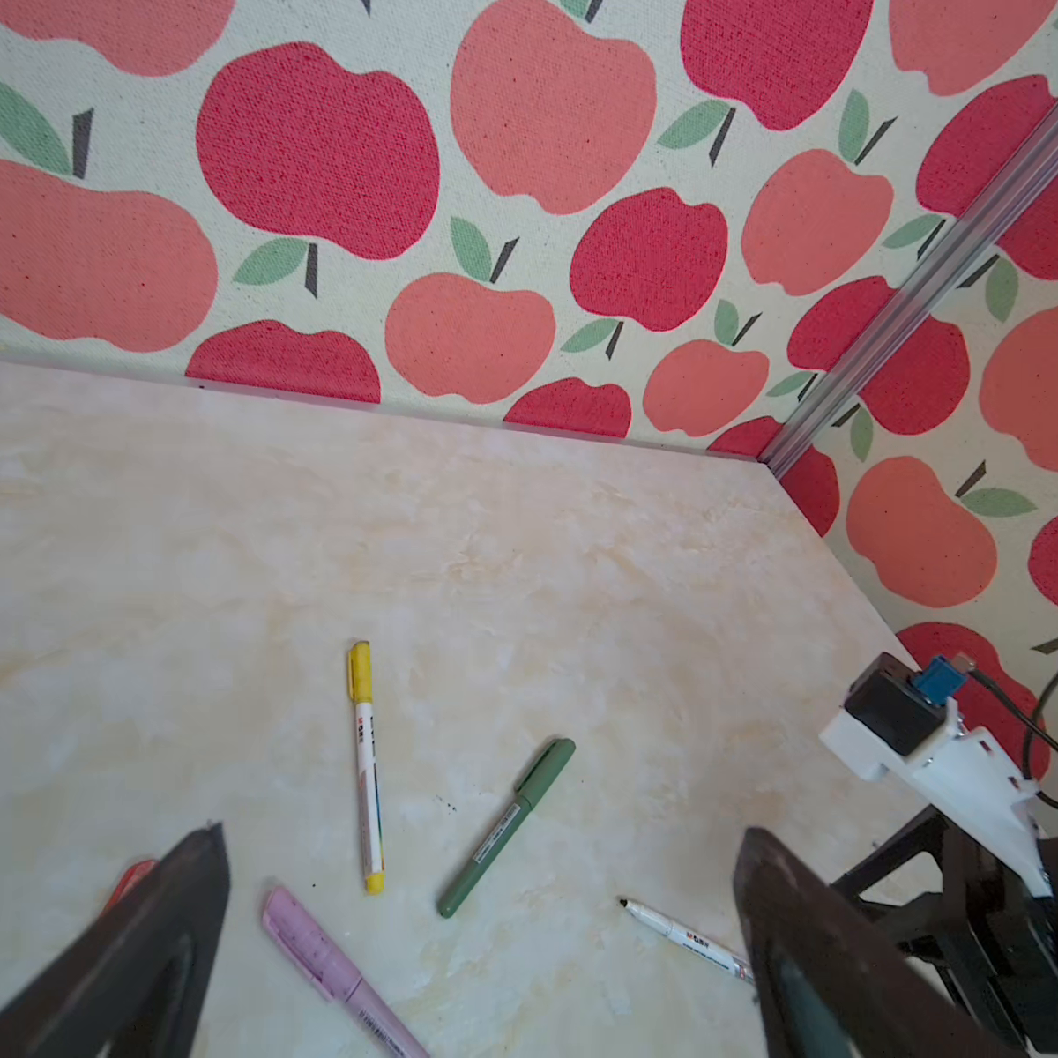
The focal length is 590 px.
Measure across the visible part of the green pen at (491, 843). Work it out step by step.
Physical size ≈ 13.3 cm
Edge pixels: (440, 914), (567, 739)
Apparent size = √((567 − 440)² + (914 − 739)²) = 216 px
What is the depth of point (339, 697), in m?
0.384
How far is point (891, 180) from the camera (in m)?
0.632
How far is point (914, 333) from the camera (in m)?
0.747
